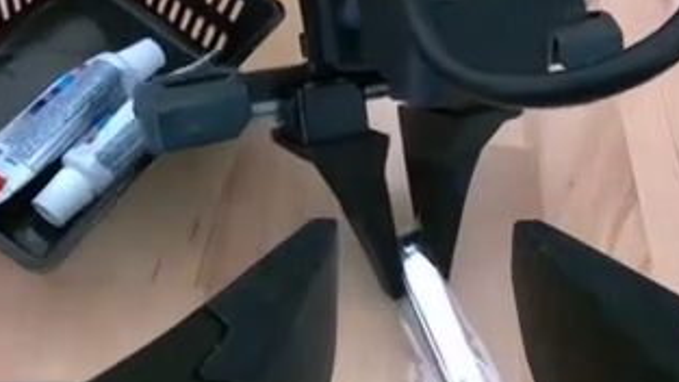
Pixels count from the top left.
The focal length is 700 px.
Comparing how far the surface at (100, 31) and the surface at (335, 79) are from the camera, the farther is the surface at (100, 31).
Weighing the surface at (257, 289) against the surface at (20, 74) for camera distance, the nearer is the surface at (257, 289).
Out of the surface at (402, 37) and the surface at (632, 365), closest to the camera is the surface at (632, 365).
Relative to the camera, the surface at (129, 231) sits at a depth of 11.5 inches.
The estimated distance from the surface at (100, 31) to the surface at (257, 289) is 11.4 inches.
